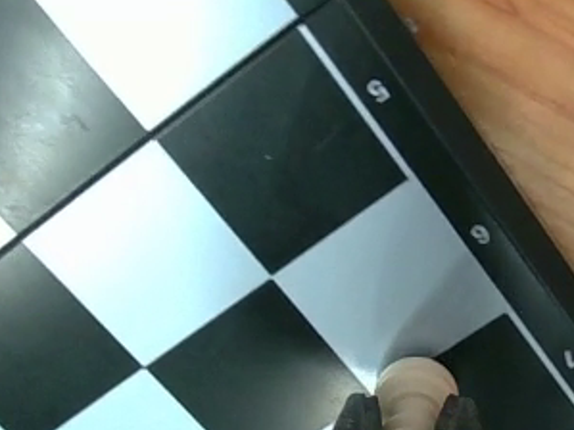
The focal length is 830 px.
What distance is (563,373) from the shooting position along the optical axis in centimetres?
15.4

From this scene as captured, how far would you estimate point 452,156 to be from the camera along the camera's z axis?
0.478ft

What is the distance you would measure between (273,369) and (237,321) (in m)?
0.012

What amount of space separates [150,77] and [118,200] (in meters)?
0.023

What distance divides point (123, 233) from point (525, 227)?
0.073 m

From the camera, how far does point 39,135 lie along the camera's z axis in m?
0.154

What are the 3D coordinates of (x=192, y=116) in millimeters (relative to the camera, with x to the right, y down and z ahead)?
(-15, -17, 150)

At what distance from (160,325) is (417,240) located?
0.051 metres

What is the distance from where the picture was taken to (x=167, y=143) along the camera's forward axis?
0.152m

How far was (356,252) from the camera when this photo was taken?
0.502 ft

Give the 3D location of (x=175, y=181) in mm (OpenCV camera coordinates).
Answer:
(-19, -6, 154)

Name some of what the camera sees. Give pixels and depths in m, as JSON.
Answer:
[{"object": "cream pawn", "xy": [411, 390], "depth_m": 0.146}]

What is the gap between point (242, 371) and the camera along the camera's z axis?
16.3cm

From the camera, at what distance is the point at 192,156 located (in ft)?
0.498

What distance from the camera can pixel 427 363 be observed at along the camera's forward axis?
0.155 metres
